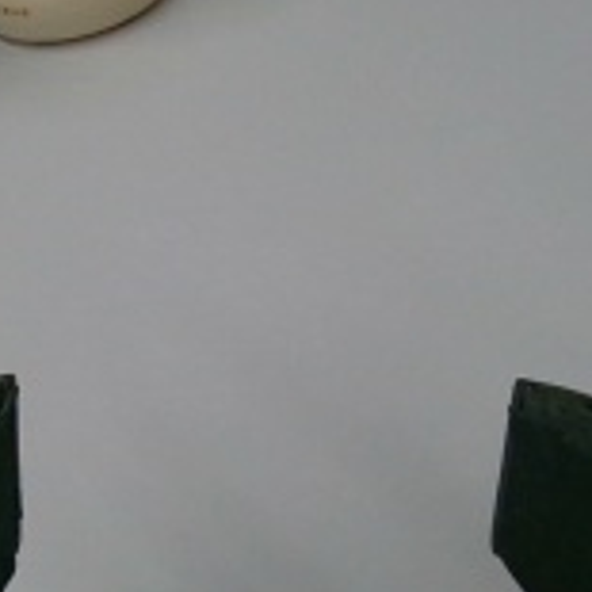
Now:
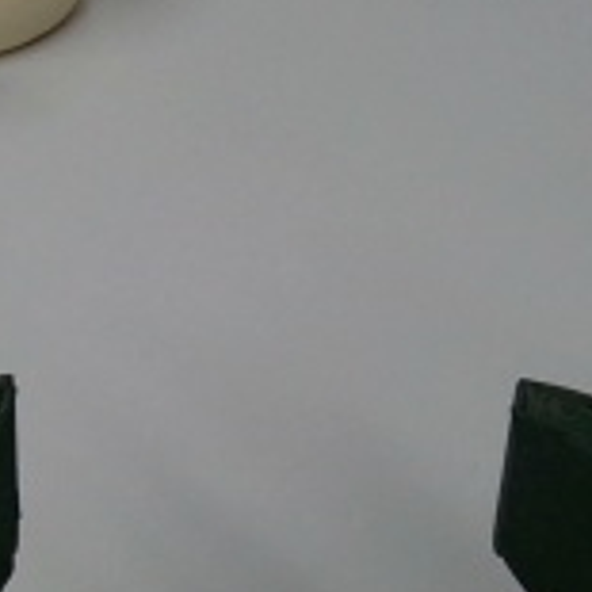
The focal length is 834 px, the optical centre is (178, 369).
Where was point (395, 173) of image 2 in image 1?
[518, 164]
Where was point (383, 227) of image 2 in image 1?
[507, 222]
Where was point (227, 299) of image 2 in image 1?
[336, 297]
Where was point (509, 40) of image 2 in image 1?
out of view
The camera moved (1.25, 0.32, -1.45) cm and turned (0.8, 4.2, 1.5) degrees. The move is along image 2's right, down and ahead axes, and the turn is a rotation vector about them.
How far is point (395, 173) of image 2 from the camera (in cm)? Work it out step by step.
In image 1: (518, 164)
Lens distortion: small
With the camera's turn undone = (518, 164) rotated by (-0.8, -4.2, -1.5) degrees = (443, 174)
Shift in x = 443 - 395 = 48 px
Pixels from centre = 443 - 178 = 265 px
Depth = (focal length · move right - pixels from centre · move ahead) / shift = (834 · 1.25 - 265 · (-1.45)) / 48 = (1042.5 - (-384.25)) / 48 = 1426.75 / 48 = 29.7 cm
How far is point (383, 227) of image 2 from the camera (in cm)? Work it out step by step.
In image 1: (507, 222)
Lens distortion: small
With the camera's turn undone = (507, 222) rotated by (-0.8, -4.2, -1.5) degrees = (434, 230)
Shift in x = 434 - 383 = 51 px
Pixels from centre = 434 - 178 = 256 px
Depth = (focal length · move right - pixels from centre · move ahead) / shift = (834 · 1.25 - 256 · (-1.45)) / 51 = (1042.5 - (-371.2)) / 51 = 1413.7 / 51 = 27.7 cm
